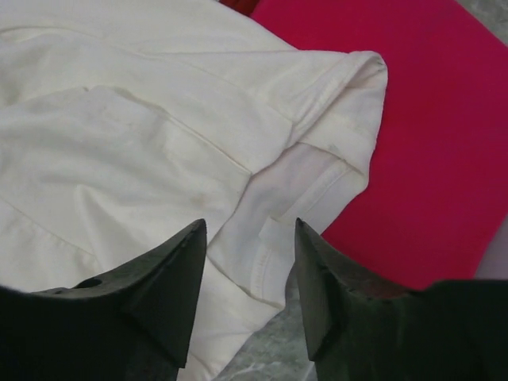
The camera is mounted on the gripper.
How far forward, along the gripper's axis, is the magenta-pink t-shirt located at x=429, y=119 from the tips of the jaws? 0.103 m
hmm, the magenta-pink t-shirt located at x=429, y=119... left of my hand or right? right
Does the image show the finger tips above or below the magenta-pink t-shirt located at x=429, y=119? below
